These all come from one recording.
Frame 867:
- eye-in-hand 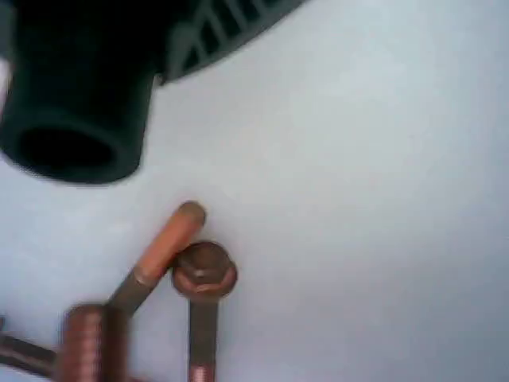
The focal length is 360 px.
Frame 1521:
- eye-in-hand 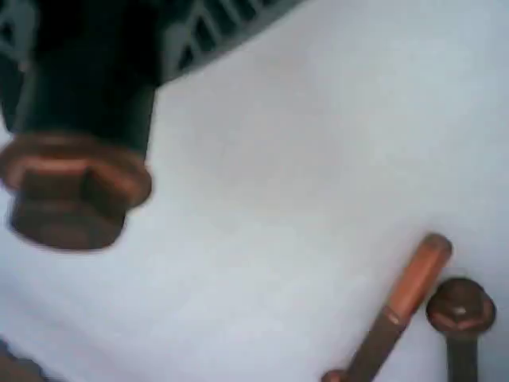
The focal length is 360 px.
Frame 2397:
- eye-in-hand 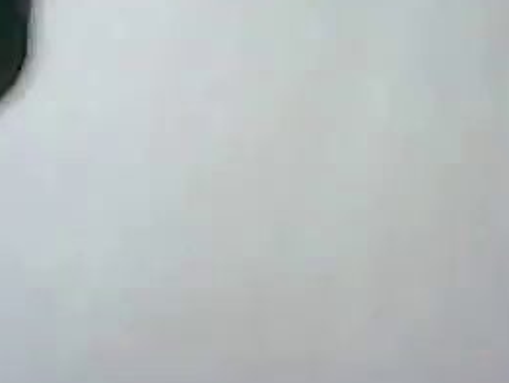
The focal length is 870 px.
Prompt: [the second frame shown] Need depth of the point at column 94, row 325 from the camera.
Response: The image puts the point at column 94, row 325 at a depth of 7.4 in.

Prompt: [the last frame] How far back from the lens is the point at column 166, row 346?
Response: From where the picture was taken, the point at column 166, row 346 is about 8.5 in away.

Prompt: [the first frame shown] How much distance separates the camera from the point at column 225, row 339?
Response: The camera is separated from the point at column 225, row 339 by 7.2 in.

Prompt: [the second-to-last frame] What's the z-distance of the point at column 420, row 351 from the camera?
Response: Along the camera's viewing axis, the point at column 420, row 351 is 8.3 in out.

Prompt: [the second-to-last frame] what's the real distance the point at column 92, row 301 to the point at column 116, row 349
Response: The 3D distance between the point at column 92, row 301 and the point at column 116, row 349 comes to 1.1 in.

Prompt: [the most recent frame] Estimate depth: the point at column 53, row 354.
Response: The z-distance from the camera to the point at column 53, row 354 is 8.5 in.

